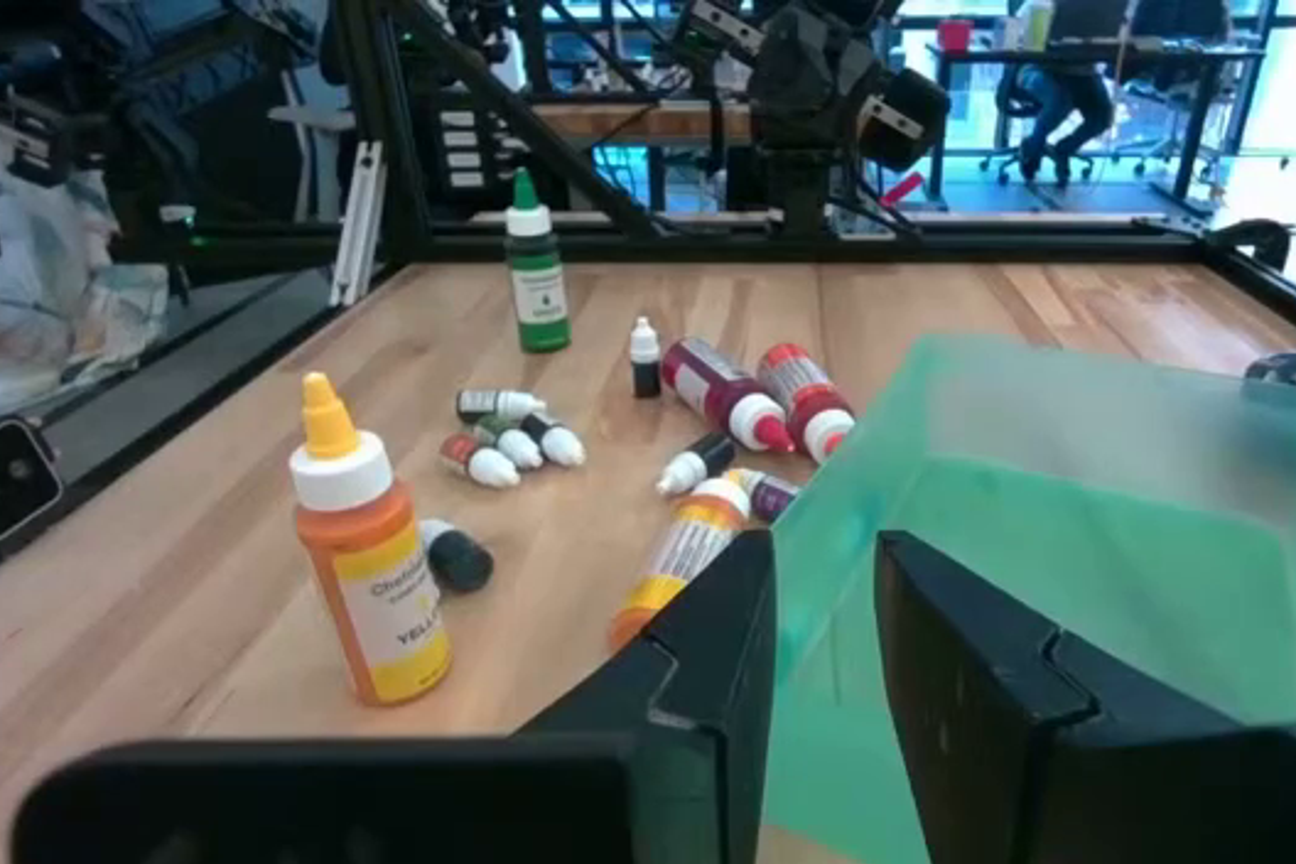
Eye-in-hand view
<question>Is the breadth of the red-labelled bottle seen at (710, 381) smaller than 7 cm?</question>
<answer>yes</answer>
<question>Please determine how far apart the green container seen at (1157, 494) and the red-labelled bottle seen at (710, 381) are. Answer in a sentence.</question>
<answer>The green container seen at (1157, 494) and the red-labelled bottle seen at (710, 381) are 23 cm apart.</answer>
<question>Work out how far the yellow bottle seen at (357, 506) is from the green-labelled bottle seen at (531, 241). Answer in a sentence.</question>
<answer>The distance from the yellow bottle seen at (357, 506) to the green-labelled bottle seen at (531, 241) is 31 cm.</answer>
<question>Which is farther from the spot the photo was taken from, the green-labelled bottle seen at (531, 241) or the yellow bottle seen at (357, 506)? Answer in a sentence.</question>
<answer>Looking at the green-labelled bottle seen at (531, 241) and the yellow bottle seen at (357, 506), the one further back is the green-labelled bottle.</answer>
